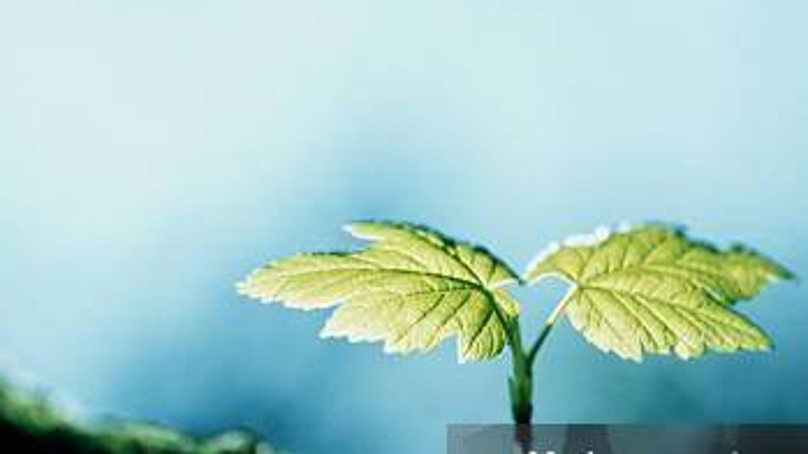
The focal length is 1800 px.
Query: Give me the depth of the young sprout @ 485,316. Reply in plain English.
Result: The young sprout @ 485,316 appears at a camera distance of 266 mm.
